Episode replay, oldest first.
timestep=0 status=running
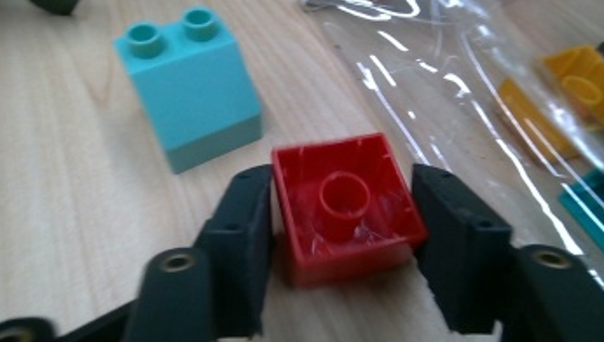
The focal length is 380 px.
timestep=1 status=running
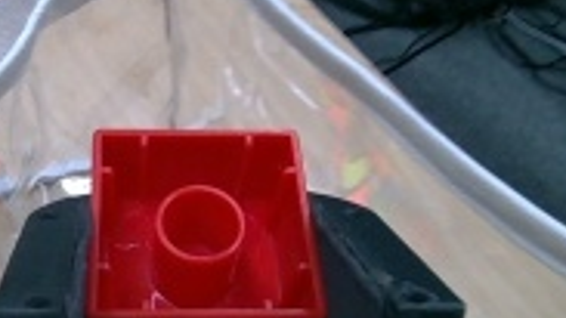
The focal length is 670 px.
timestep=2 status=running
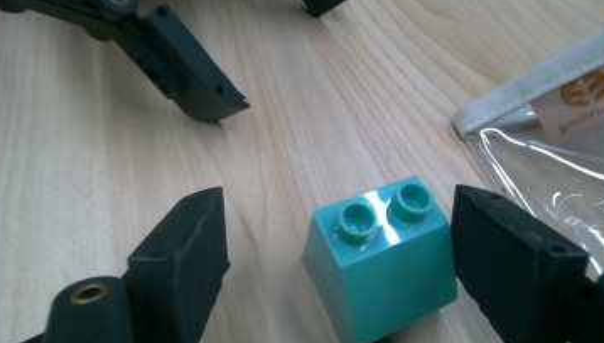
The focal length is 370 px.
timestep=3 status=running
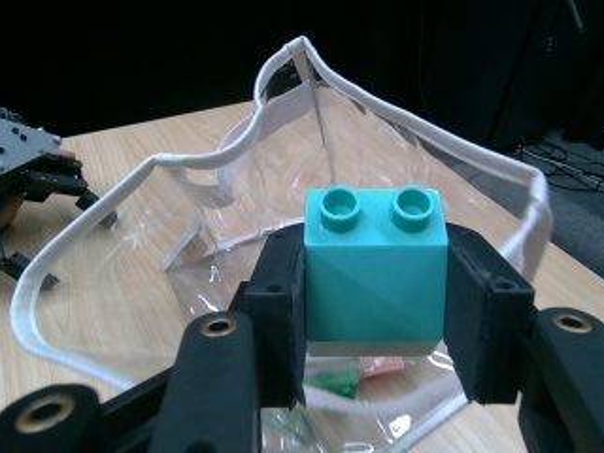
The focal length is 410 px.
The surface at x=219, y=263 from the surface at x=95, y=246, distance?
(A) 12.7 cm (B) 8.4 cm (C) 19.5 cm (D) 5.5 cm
A

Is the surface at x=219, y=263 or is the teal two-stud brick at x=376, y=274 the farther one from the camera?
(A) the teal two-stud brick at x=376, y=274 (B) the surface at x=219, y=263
B

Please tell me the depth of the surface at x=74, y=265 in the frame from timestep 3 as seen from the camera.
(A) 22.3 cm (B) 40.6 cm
B

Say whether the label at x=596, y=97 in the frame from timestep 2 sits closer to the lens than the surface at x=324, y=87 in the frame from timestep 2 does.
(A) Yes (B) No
A

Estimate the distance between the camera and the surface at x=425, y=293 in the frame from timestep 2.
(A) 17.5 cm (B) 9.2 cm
B

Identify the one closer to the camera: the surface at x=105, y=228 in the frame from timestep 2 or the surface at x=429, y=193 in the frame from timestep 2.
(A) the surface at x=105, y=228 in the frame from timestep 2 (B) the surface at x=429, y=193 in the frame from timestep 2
B

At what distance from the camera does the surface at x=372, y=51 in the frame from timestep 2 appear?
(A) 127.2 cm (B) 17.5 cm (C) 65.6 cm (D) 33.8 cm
B

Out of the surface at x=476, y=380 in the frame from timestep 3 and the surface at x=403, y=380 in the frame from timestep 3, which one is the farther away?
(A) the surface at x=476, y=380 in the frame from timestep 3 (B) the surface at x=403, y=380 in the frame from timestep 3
B

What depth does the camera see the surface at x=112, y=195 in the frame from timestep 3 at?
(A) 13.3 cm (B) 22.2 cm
B

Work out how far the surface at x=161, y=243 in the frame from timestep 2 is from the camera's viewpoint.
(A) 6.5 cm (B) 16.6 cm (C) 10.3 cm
A

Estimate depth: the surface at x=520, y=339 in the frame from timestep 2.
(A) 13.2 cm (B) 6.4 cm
B

